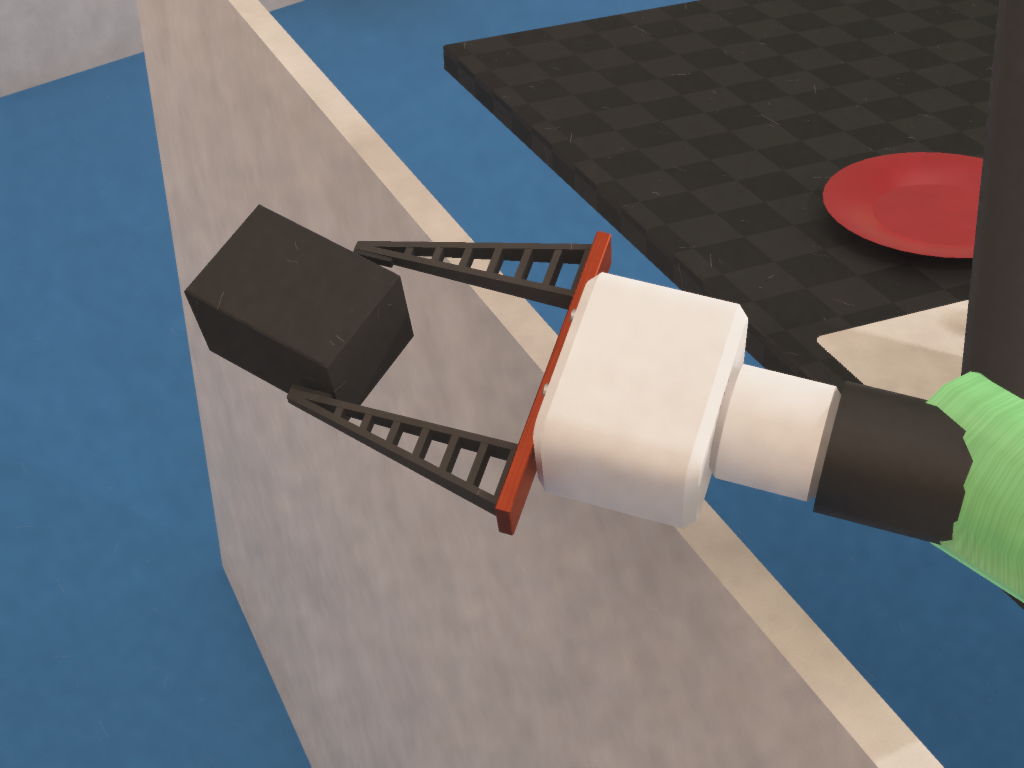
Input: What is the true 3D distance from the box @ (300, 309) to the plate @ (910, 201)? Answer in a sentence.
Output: The 3D distance between the box @ (300, 309) and the plate @ (910, 201) comes to 0.88m.
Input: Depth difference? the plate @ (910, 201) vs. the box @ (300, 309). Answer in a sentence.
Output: Along the depth axis, the plate @ (910, 201) lies beyond the box @ (300, 309) by 0.76m.
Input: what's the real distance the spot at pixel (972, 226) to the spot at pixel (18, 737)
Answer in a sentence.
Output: The straight-line distance between the spot at pixel (972, 226) and the spot at pixel (18, 737) is 1.12m.
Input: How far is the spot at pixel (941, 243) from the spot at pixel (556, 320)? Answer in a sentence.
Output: The real-world distance between the spot at pixel (941, 243) and the spot at pixel (556, 320) is approximately 1.16m.
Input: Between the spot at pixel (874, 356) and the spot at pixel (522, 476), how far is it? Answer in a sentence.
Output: The spot at pixel (522, 476) and the spot at pixel (874, 356) are 0.65m apart.
